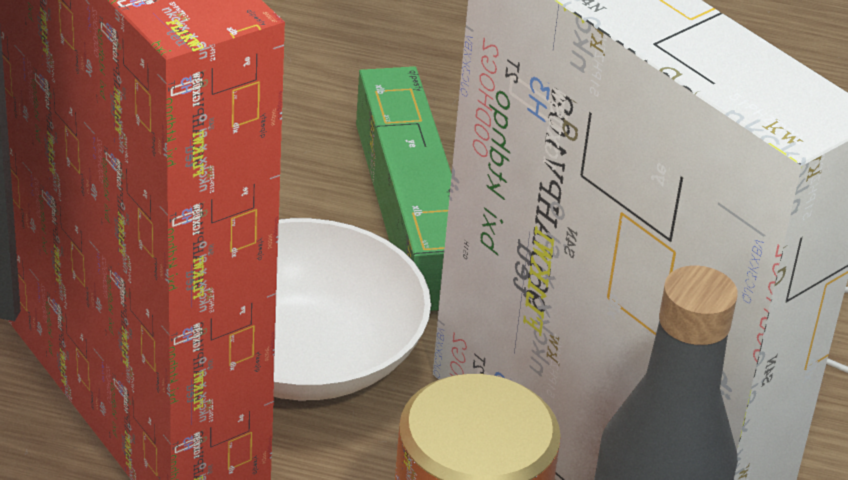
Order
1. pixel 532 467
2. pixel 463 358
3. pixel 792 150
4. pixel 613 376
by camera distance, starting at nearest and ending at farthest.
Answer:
pixel 792 150
pixel 532 467
pixel 613 376
pixel 463 358

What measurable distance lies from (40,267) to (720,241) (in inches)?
14.37

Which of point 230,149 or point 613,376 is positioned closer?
point 230,149

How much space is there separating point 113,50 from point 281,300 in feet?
0.978

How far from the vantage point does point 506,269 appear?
3.497 feet

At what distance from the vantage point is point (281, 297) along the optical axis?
1.190 meters

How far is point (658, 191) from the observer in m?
0.950

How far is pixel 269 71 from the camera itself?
3.004 ft

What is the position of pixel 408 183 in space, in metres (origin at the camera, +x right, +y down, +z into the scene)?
(-0.009, -0.032, 1.218)

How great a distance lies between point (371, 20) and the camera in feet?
4.660

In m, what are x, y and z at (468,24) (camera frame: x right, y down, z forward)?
(0.021, -0.102, 1.012)

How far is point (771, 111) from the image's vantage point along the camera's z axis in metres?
0.899

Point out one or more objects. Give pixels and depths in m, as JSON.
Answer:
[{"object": "box", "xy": [406, 167], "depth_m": 1.229}]

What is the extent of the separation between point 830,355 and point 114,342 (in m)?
0.409

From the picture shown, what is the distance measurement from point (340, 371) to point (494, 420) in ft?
0.622

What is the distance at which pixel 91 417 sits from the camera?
1104 mm

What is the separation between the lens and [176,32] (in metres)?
0.891

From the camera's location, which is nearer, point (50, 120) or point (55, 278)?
point (50, 120)
